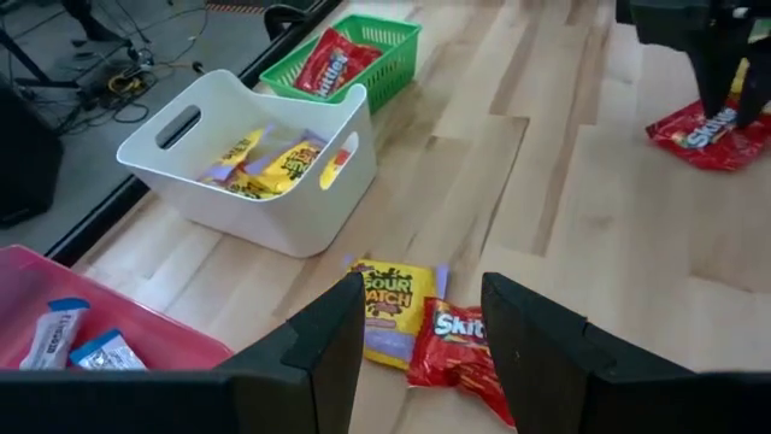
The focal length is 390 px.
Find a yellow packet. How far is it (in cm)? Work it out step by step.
Pixel: (398, 306)
Edges: (381, 364), (396, 263)
Apparent span = sqrt((396 - 381)**2 + (364 - 263)**2) = 102 px
Physical span ~ 7.2 cm
Depth = focal length * physical span / apparent span = 390 * 7.2 / 102 = 27.5 cm
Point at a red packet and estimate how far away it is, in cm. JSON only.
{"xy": [452, 350], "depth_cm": 23.2}
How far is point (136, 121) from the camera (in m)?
2.382
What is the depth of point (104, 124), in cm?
243.7
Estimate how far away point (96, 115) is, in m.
2.536
